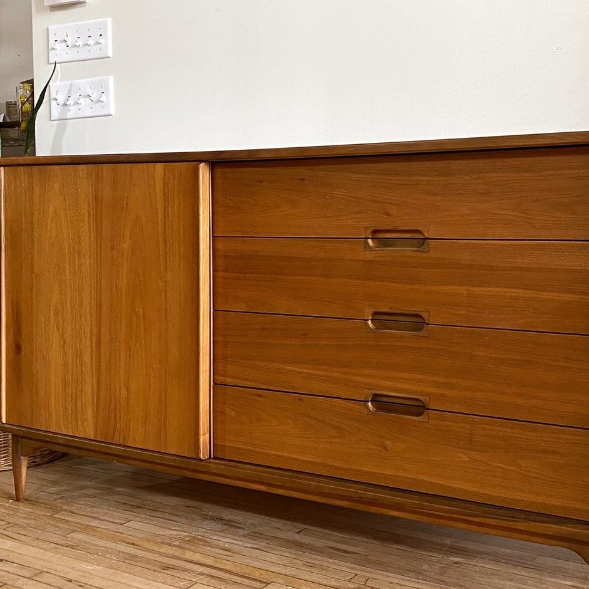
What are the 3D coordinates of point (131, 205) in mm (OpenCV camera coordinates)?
(-337, -184, 1788)

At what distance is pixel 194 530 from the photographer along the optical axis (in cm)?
189

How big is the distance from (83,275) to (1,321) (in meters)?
0.30

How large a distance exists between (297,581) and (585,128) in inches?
41.5

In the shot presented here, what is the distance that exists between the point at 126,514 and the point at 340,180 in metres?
0.96

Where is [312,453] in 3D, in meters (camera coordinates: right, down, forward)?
(0.03, 0.29, 1.61)

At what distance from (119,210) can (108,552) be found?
2.28 feet

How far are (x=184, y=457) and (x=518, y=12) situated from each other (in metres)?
1.16

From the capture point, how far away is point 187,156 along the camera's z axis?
1697 mm

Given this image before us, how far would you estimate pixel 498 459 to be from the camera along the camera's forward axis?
4.65 feet

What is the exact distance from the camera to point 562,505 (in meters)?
1.37

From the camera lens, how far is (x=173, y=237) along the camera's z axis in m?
1.74

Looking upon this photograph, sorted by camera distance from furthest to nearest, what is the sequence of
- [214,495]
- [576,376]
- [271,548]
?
1. [214,495]
2. [271,548]
3. [576,376]

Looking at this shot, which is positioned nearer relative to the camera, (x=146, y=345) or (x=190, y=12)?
(x=146, y=345)

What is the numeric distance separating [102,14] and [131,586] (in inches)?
61.7

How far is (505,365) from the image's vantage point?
1.40m

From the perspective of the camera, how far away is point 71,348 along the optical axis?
6.29 feet

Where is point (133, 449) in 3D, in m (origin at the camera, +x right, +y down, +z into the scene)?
(-0.34, 0.32, 1.84)

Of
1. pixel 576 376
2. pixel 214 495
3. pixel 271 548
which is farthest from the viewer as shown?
pixel 214 495

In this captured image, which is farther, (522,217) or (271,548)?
(271,548)

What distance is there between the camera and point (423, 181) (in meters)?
1.44

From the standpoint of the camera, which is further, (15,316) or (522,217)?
(15,316)

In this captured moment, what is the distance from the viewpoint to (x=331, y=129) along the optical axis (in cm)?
206
